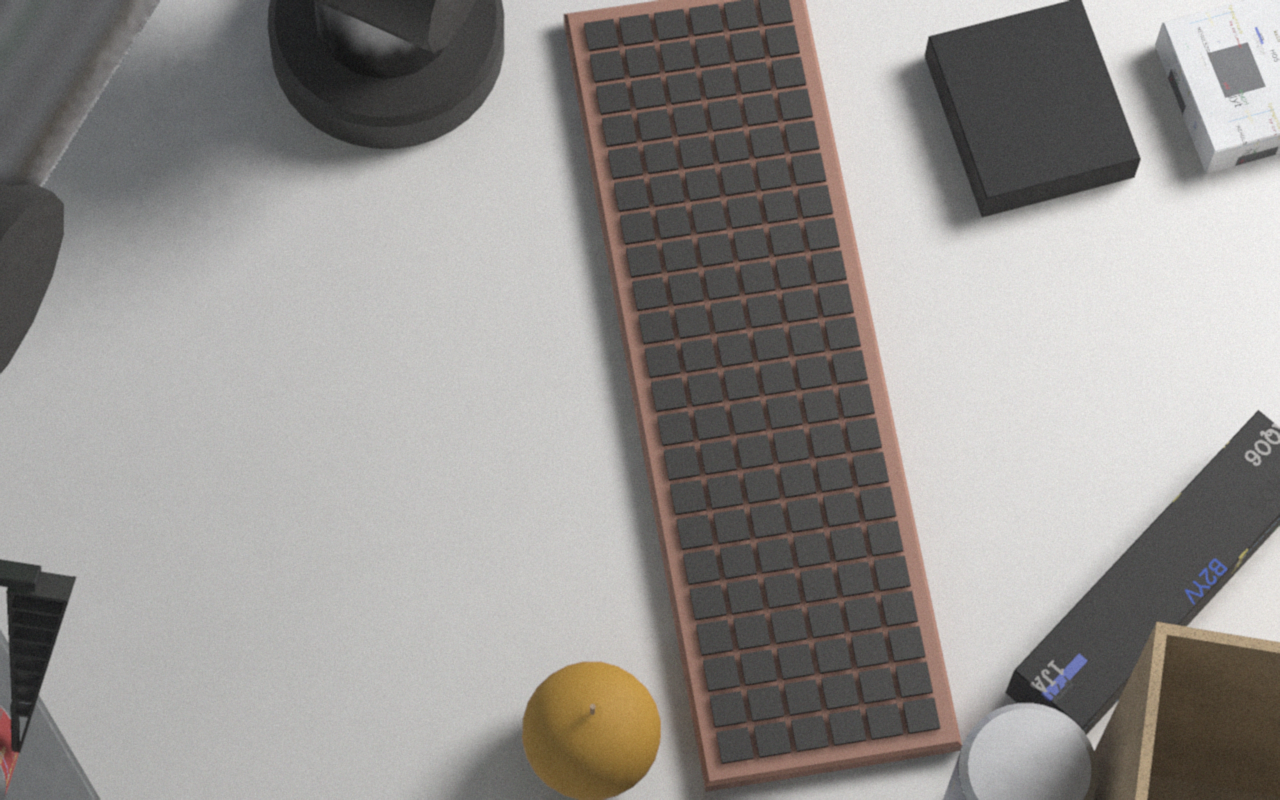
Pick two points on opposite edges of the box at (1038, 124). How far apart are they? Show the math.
Physical span ≈ 10.3 cm
Edge pixels: (1001, 18), (1063, 195)
Apparent span = sqrt((1063 - 1001)^2 + (195 - 18)^2) = 188 px
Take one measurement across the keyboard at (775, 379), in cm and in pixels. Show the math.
Physical span ≈ 13.0 cm
Edge pixels: (634, 405), (880, 360)
Apparent span = sqrt((880 - 634)^2 + (405 - 360)^2) = 250 px
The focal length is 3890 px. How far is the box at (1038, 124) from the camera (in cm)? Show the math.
Distance from the camera = focal length * physical span / apparent span = 3890 * 10.3 / 188 = 213.1 cm
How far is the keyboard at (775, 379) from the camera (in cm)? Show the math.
Distance from the camera = focal length * physical span / apparent span = 3890 * 13.0 / 250 = 202.3 cm
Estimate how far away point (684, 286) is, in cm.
202.7
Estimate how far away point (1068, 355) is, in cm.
203.7
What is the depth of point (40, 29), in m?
1.567
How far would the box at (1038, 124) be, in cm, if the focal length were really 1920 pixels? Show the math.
Distance from the camera = focal length * physical span / apparent span = 1920 * 10.3 / 188 = 105.2 cm
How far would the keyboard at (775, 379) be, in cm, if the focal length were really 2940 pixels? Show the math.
Distance from the camera = focal length * physical span / apparent span = 2940 * 13.0 / 250 = 152.9 cm
